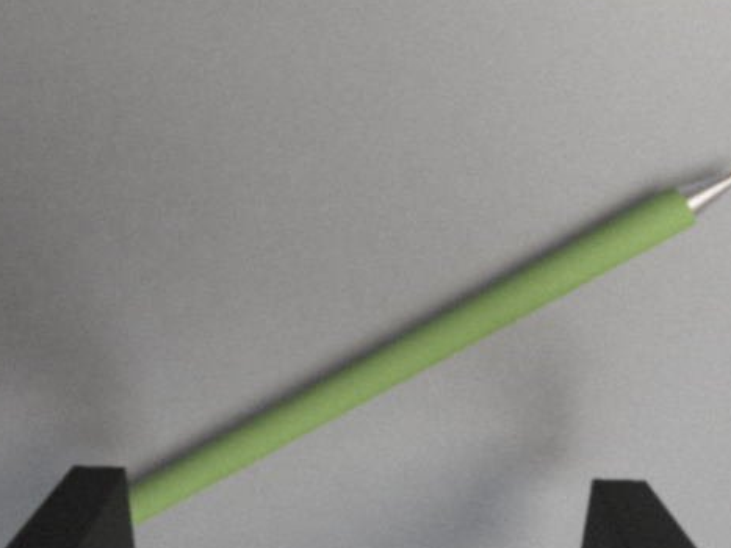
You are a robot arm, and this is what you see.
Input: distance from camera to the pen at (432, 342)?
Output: ~11.1 centimeters
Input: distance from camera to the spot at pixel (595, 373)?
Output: ~12.0 centimeters
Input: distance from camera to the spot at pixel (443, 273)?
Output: ~11.4 centimeters
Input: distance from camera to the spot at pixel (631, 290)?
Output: ~11.5 centimeters
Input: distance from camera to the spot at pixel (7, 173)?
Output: ~11.0 centimeters
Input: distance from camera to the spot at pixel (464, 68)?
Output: ~10.4 centimeters
